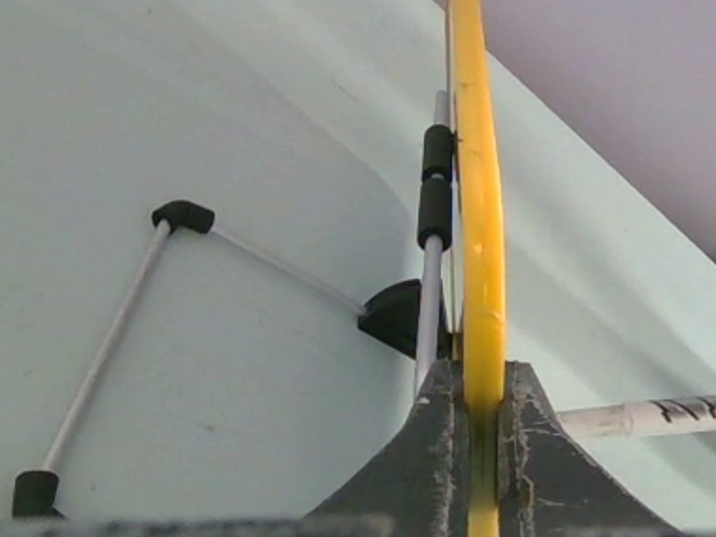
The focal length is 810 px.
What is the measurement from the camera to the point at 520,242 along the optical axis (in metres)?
0.53

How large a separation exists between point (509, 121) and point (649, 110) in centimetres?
17.4

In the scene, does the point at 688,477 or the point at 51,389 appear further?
the point at 688,477

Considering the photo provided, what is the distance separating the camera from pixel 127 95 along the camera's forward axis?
38.6cm

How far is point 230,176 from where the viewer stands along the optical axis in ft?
1.29

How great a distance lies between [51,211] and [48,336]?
0.181 feet

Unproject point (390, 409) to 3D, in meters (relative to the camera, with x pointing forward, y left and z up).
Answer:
(0.357, -0.016, -0.062)

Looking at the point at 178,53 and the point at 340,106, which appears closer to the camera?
the point at 178,53

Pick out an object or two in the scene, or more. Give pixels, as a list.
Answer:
- thin wire stand (106,353)

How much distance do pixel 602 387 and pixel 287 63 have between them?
0.27 metres

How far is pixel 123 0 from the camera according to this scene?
43.1cm

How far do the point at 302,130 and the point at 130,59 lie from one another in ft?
0.31

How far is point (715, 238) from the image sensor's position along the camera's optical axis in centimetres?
78.5

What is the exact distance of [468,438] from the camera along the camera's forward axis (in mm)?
101

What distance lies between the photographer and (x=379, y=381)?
0.36 metres

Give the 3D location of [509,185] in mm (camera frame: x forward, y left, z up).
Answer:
(577, -111, 60)

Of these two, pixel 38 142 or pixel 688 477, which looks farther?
pixel 688 477

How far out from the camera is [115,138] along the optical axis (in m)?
0.36
